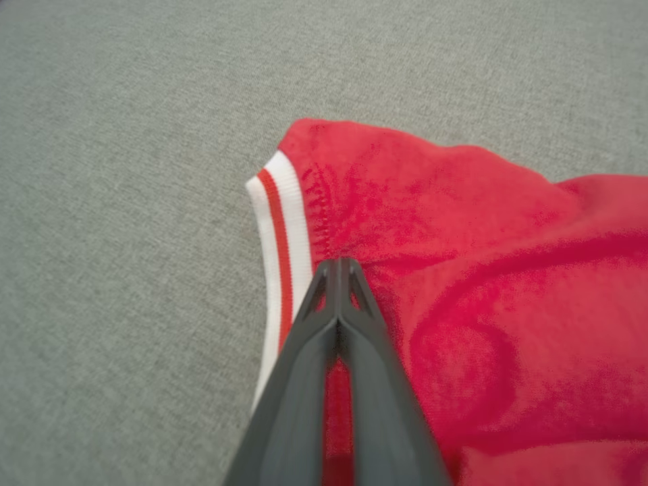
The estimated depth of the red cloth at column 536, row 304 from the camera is 3.8 inches.
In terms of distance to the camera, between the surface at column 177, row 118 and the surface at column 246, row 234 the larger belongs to the surface at column 177, row 118.
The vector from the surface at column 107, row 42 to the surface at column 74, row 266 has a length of 5.8 inches.
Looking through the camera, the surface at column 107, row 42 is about 7.4 inches away.
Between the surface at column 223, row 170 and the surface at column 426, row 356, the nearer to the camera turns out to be the surface at column 426, row 356.
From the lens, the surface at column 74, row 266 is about 4.7 inches away.
